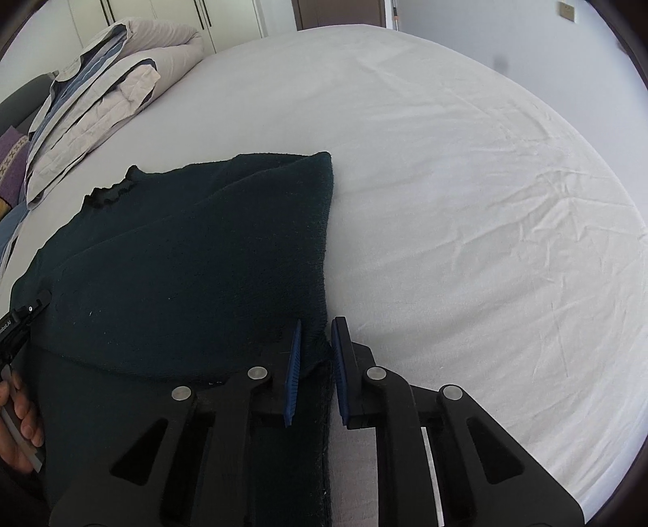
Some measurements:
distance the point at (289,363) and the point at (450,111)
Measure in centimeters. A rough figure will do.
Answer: 34
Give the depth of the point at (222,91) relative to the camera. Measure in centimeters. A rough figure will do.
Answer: 40
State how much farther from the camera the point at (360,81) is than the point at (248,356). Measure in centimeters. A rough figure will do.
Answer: 19
